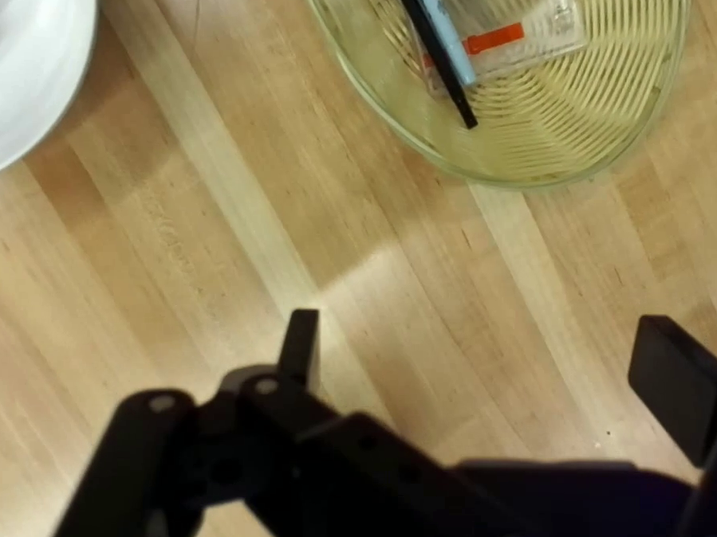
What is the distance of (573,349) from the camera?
36.1cm

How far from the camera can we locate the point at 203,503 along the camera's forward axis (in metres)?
0.113

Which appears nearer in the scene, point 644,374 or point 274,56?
point 644,374

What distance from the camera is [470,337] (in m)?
0.356

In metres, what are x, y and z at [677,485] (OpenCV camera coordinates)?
(0.052, 0.035, 0.093)

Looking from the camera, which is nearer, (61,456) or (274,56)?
(274,56)

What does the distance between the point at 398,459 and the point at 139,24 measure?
0.303 metres

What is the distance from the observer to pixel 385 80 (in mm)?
290

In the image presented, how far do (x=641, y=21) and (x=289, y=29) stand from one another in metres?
0.182

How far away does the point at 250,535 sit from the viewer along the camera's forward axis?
0.368 metres

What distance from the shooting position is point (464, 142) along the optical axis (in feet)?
1.000

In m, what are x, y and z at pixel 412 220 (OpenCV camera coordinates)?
(0.032, -0.028, 0.342)

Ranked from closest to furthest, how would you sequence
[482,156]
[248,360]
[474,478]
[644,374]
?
[474,478]
[644,374]
[482,156]
[248,360]

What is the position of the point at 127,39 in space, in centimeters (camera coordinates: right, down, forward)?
(-12.3, -12.2, 31.7)

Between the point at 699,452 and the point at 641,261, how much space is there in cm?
24.8

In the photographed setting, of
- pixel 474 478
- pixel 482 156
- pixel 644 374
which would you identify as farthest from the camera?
pixel 482 156

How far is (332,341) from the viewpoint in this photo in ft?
1.150

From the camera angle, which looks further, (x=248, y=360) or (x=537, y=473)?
(x=248, y=360)

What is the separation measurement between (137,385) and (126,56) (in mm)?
185

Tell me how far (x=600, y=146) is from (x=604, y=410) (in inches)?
6.96

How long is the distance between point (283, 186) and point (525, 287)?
0.514 feet

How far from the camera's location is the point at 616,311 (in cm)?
35.9

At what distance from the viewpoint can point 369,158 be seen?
0.334m
